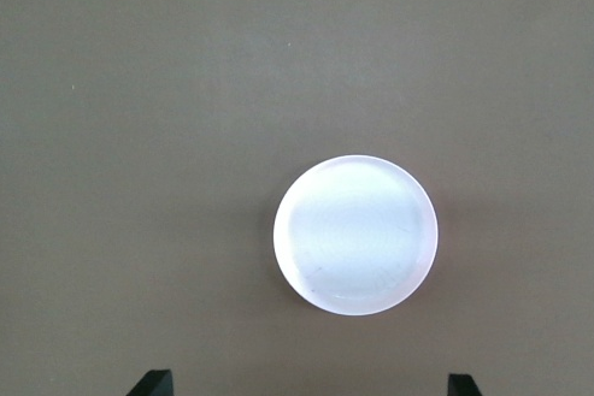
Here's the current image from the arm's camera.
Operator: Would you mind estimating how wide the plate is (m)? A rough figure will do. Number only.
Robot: 0.19
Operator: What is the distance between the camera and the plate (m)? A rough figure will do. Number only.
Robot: 0.54
